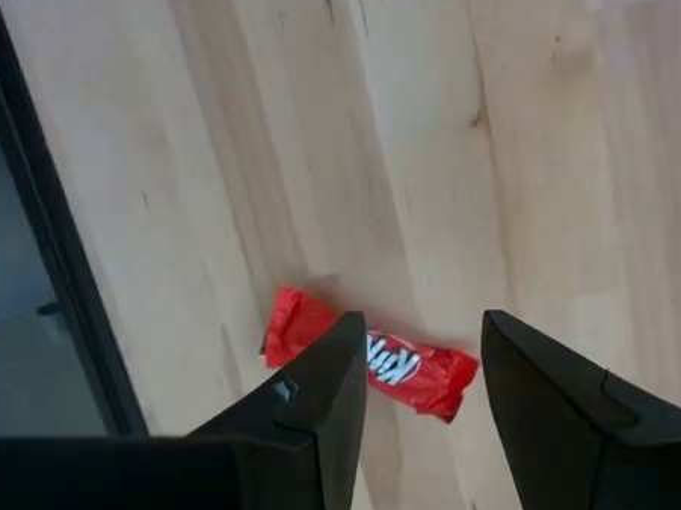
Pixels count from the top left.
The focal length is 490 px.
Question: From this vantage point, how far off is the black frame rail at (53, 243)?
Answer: About 0.234 m from the camera.

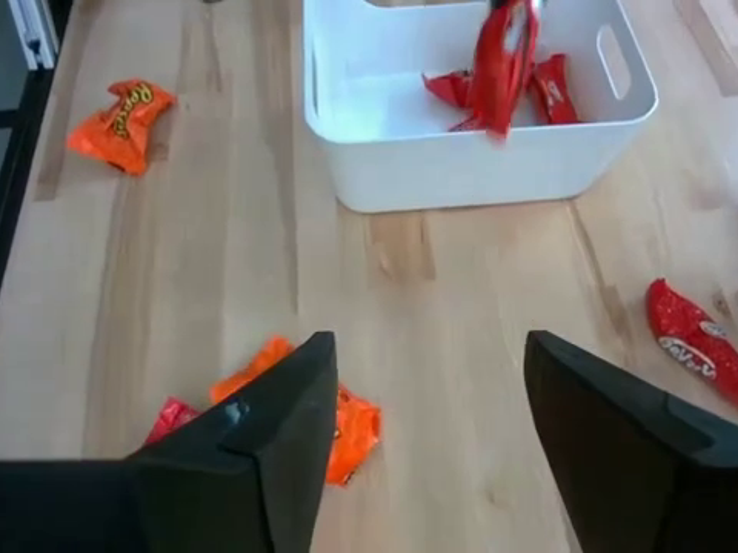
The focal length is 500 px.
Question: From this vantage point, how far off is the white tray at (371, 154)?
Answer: About 0.268 m from the camera.

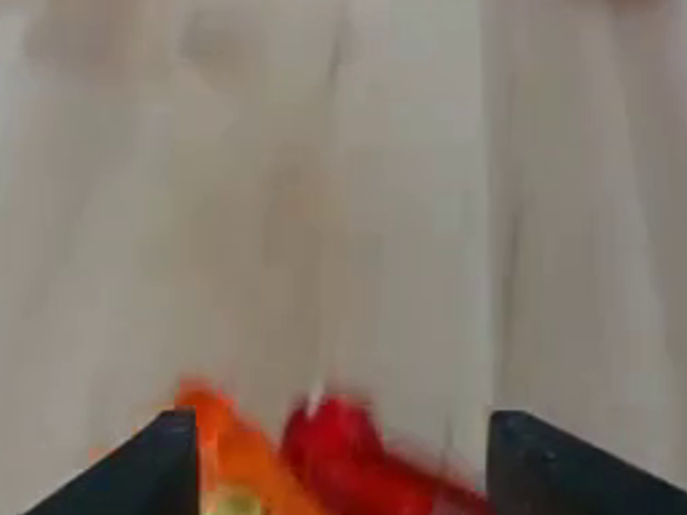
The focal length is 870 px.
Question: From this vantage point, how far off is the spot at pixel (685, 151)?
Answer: About 0.271 m from the camera.

